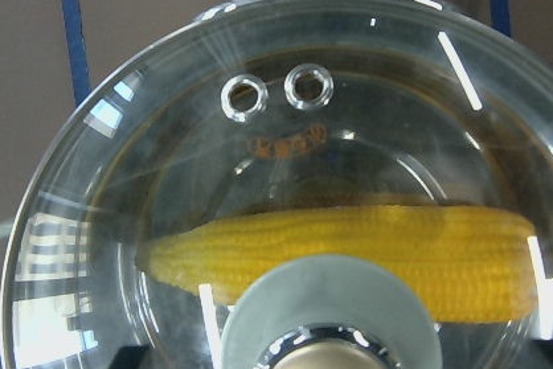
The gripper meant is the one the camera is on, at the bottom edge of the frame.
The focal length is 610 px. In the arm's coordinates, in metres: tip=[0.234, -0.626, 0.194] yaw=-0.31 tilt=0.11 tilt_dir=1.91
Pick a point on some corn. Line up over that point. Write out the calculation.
Corn: at (461, 254)
Spot straight below the gripper: (335, 354)
Offset right in the image ~ 0.053 m
Offset up in the image ~ 0.004 m
Image right, in the arm's axes = (cos(yaw), sin(yaw)) = (cos(-0.31), sin(-0.31)) = (0.952, -0.305)
Image up, in the arm's axes = (-sin(yaw), cos(yaw)) = (0.305, 0.952)
Move = offset right * image right + offset up * image up = 0.053 * (0.952, -0.305) + 0.004 * (0.305, 0.952) = (0.052, -0.012) m
Goal = tip + move = (0.234, -0.626) + (0.052, -0.012) = (0.286, -0.638) m
Length of the move = sqrt(0.052**2 + (-0.012)**2) = 0.053 m
Lined up before the move (within 0.02 m)? 0.053 >= 0.02, so no
